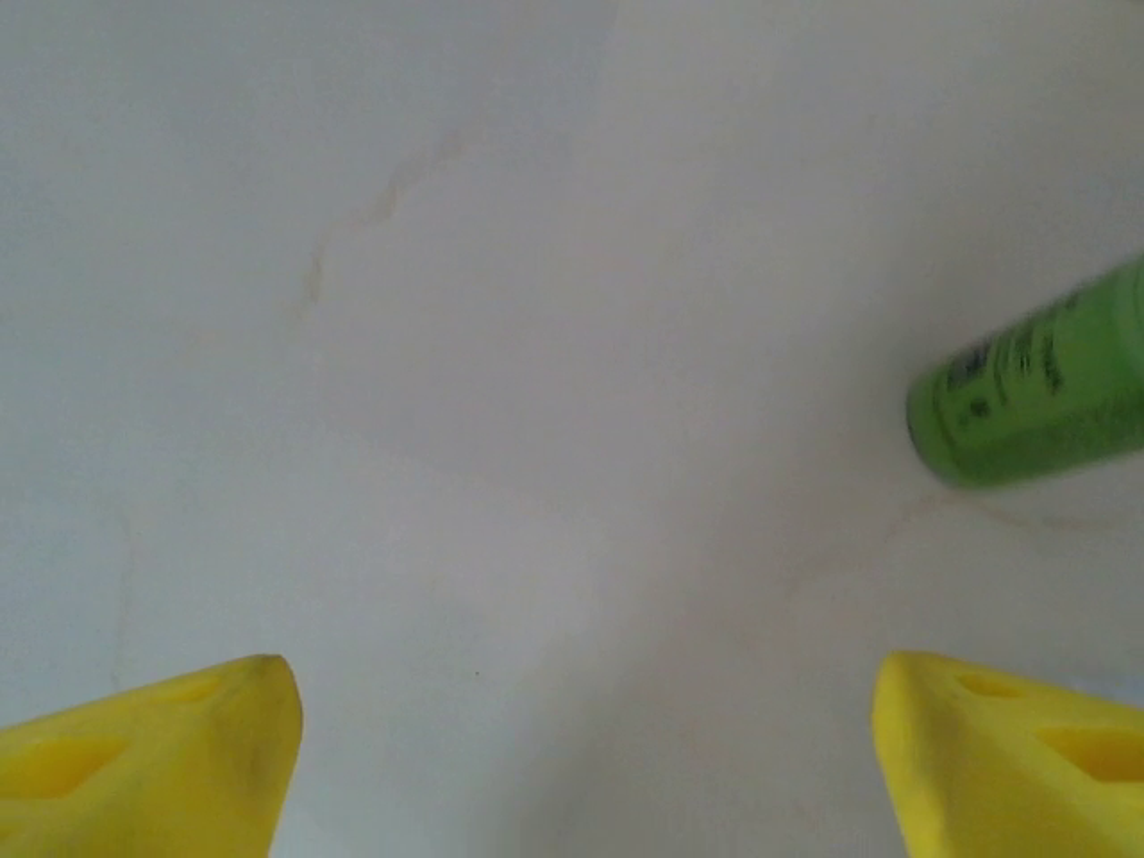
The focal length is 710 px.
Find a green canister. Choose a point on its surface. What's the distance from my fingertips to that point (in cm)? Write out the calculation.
Where the fingertips would meet: at (584, 689), depth ≈ 9.4 cm
Green canister: at (1043, 397), depth ≈ 19.3 cm
Forward = object depth − fingertip depth = 19.3 − 9.4 = 9.9 cm
Right of the fingertips ≈ 12.9 cm
Down from the fingertips ≈ -4.3 cm
Total distance = √(forward² + right² + down²) = √(9.9² + 12.9² + (-4.3)²) = 16.8 cm
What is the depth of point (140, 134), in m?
0.225
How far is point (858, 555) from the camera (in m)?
0.230
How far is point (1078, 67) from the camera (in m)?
0.319
